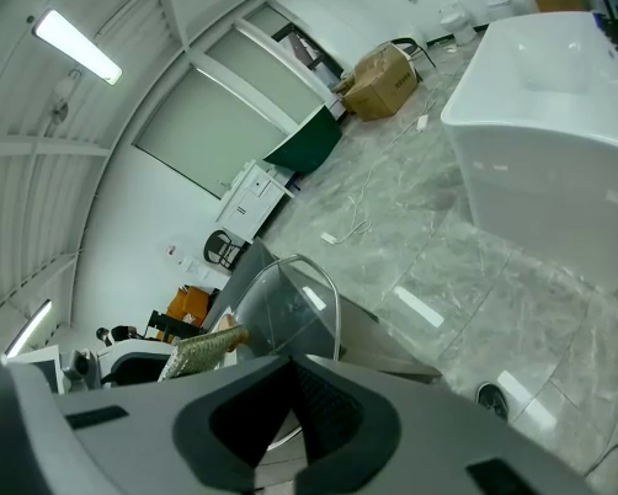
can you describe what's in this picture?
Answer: a tilted wide-angle view of a bright room with a shiny grey tiled floor, white and dark green bathtubs, a white cabinet, cardboard boxes and a gripper in the foreground.
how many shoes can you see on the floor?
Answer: one
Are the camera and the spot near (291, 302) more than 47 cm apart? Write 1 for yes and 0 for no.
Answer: 0
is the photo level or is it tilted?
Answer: strongly tilted
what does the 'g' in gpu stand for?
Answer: graphics
